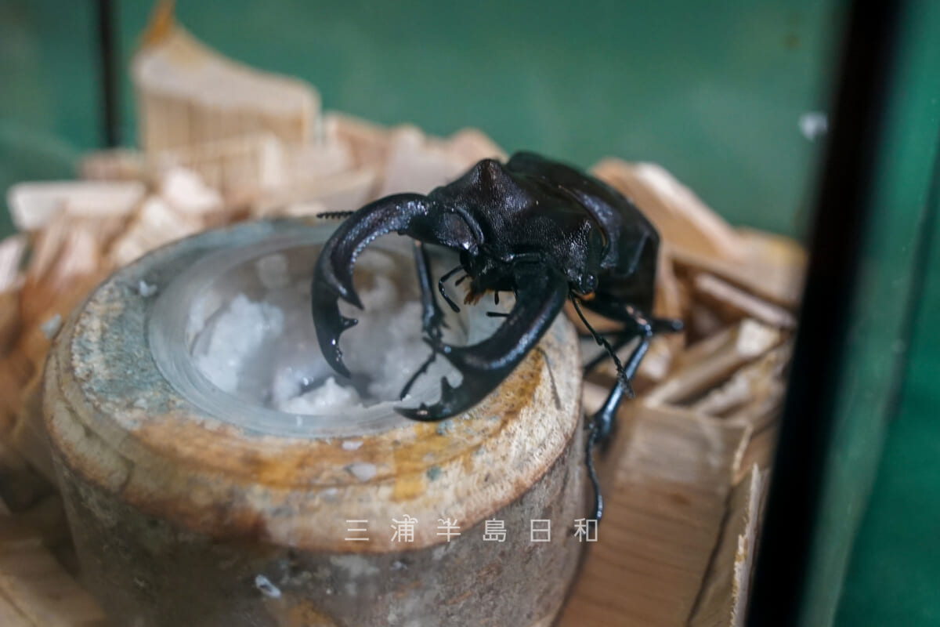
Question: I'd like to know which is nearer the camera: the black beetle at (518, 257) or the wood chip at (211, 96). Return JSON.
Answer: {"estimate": "black beetle"}

